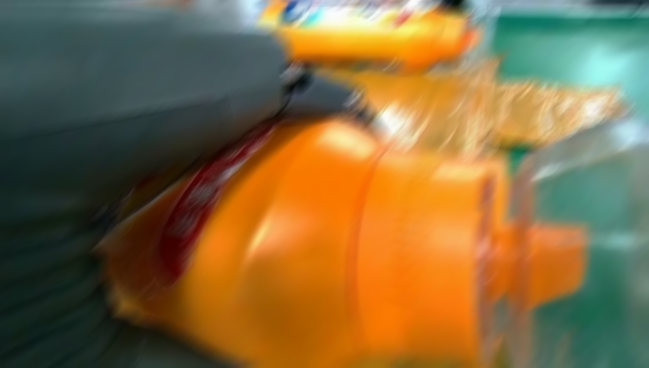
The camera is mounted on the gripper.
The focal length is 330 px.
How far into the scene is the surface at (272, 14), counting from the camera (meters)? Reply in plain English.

It's about 0.422m away.

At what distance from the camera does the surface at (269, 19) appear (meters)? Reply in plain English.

Roughly 0.423m from the viewpoint.

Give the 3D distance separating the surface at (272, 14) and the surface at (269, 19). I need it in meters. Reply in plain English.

My estimate is 0.008m.

